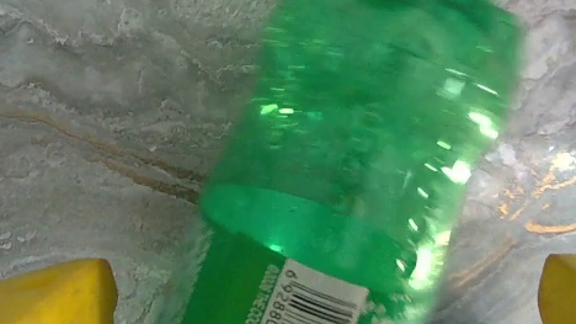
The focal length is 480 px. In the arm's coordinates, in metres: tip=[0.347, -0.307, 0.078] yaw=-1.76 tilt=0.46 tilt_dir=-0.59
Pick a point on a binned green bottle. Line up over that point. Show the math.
Binned green bottle: pixel (305, 281)
Spot straight below the gripper: (325, 284)
Gap right in the image ≈ -0.004 m
Gap up in the image ≈ 0.002 m
Image right, in the arm's axes = (cos(yaw), sin(yaw)) = (cos(-1.76), sin(-1.76)) = (-0.188, -0.982)
Image up, in the arm's axes = (-sin(yaw), cos(yaw)) = (0.982, -0.188)
Move = gap right × image right + gap up × image up = -0.004 × (-0.188, -0.982) + 0.002 × (0.982, -0.188) = (0.003, 0.004) m
New position = tip + move = (0.347, -0.307) + (0.003, 0.004) = (0.350, -0.303) m
Distance to move = √(0.003² + 0.004²) = 0.005 m
Lined up before moving (within 0.02 m)? 0.005 < 0.02, so yes
